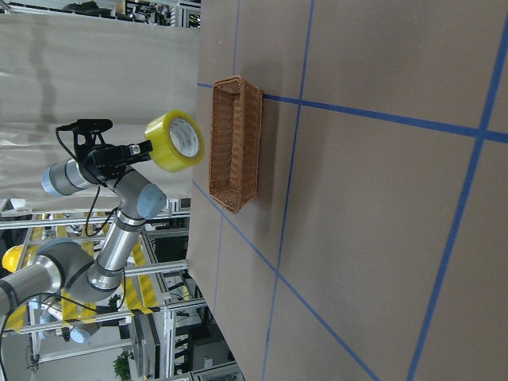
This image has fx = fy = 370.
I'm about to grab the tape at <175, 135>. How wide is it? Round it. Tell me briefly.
roughly 11 centimetres
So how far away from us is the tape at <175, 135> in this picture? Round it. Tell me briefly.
Somewhere near 73 centimetres.
